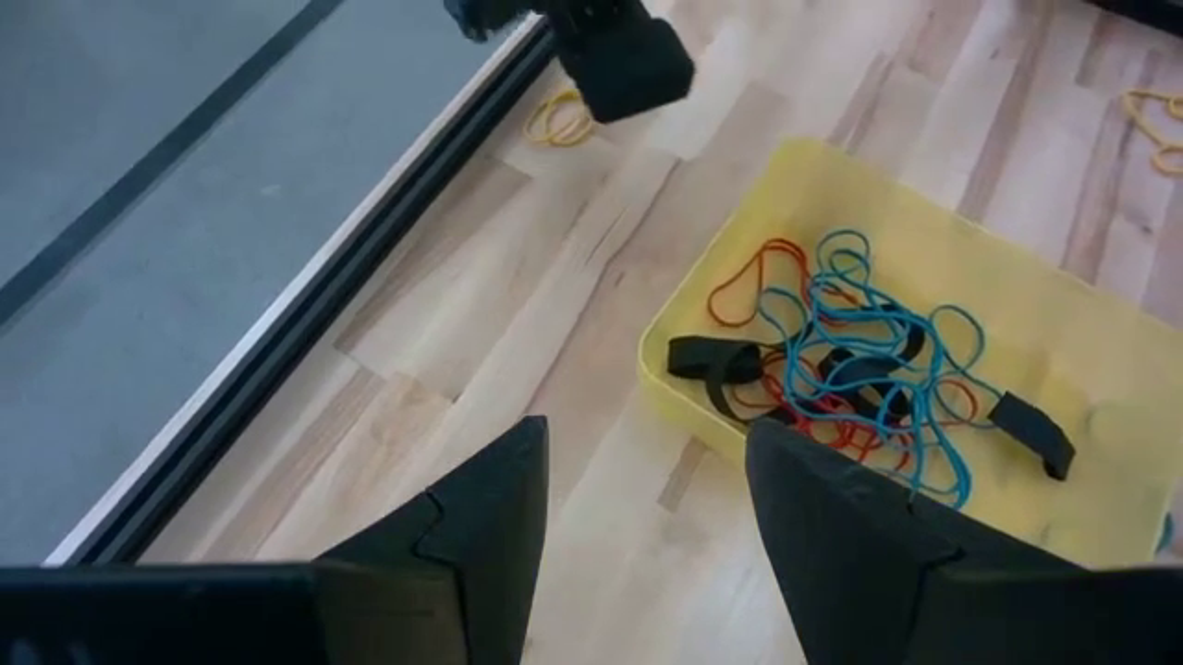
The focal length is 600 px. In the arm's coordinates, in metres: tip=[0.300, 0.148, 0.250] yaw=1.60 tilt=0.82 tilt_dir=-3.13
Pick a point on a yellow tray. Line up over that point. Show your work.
Yellow tray: pixel (1082, 353)
Going straight down, the gripper lands at: (607, 577)
Gap right in the image ≈ 0.304 m
Gap up in the image ≈ 0.130 m
Image right, in the arm's axes = (cos(yaw), sin(yaw)) = (cos(1.60), sin(1.60)) = (-0.029, 1.000)
Image up, in the arm's axes = (-sin(yaw), cos(yaw)) = (-1.000, -0.029)
Move = gap right · image right + gap up · image up = 0.304 · (-0.029, 1.000) + 0.130 · (-1.000, -0.029) = (-0.139, 0.300) m
Target = tip + move = (0.300, 0.148) + (-0.139, 0.300) = (0.161, 0.448) m
Distance to move = √((-0.139)² + 0.300²) = 0.331 m
Lined up before the move (within 0.02 m)? 0.331 ≥ 0.02, so no
